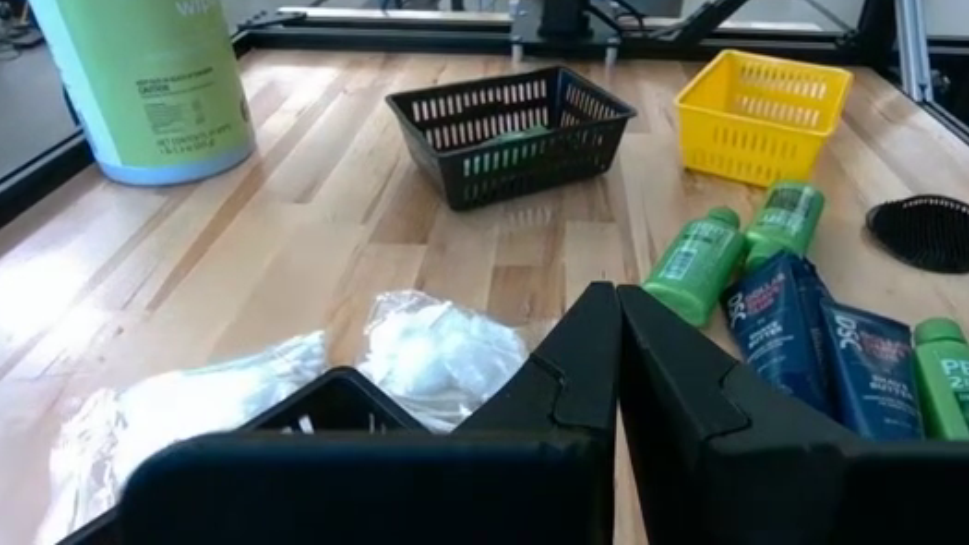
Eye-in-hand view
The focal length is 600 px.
Q1. Tell me how far the end effector's fingertips are from the black basket at (480, 169). (in m) Reply in plain English.
A1. The black basket at (480, 169) is located 0.296 m from the end effector's fingertips.

Q2. how far ahead along the gripper direction is the white packet at (181, 405)
(in m) Reply in plain English.
A2. The approach depth from the fingertips to the white packet at (181, 405) is about 0.106 m.

Q3. Which way and how far, horizontally and vertically, to line the fingers up with the white packet at (181, 405)? (in m) Reply in plain English.
A3. The horizontal and vertical correction to target the white packet at (181, 405) is 0.168 m left and 0.101 m down.

Q4. What distance separates the black disc from the camera? (in m) Reply in plain English.
A4. The black disc is at a depth of 0.397 m.

Q5. Check: the black disc lies to the left of the end effector?
A5. no

Q6. What's the distance from my viewpoint to the green bottle at (685, 283)? (in m) Reply in plain English.
A6. The range from the camera to the green bottle at (685, 283) is 0.314 m.

Q7. Need the left-right offset of the green bottle at (685, 283) wrt the fingertips. (in m) Reply in plain English.
A7. Measured sideways from the fingers, the position of the green bottle at (685, 283) is 0.052 m right.

